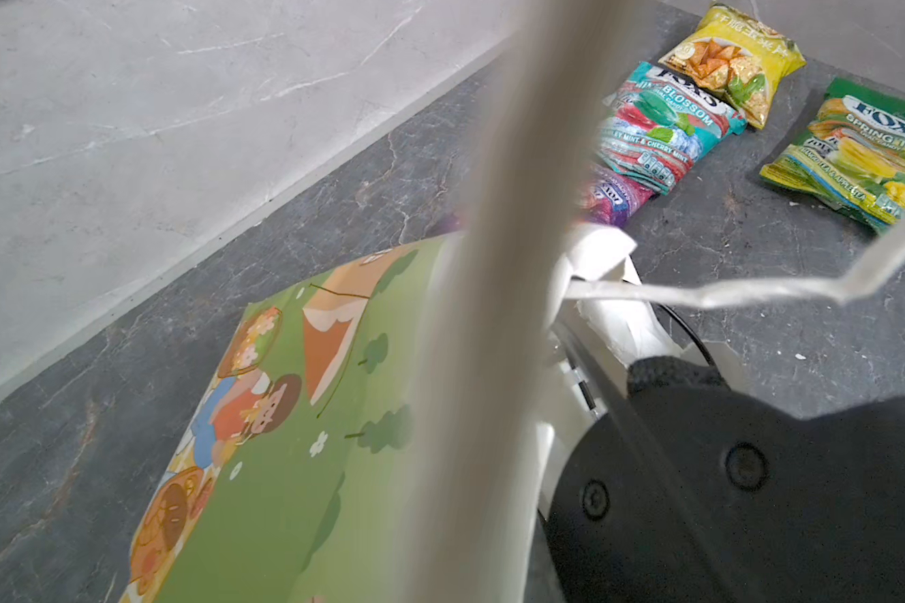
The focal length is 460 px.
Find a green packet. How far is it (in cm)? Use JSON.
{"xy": [878, 149], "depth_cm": 43.1}
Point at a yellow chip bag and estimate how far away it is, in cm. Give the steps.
Location: (737, 55)
Opposite edges: (695, 30), (777, 86)
Apparent span = √((777 − 695)² + (86 − 30)²) = 99 px
True span ≈ 10.3 cm
Distance from the camera = focal length × true span ÷ apparent span = 460 × 10.3 ÷ 99 = 47.9 cm
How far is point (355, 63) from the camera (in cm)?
48.5
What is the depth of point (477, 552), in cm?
7.7
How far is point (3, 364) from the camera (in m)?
0.37
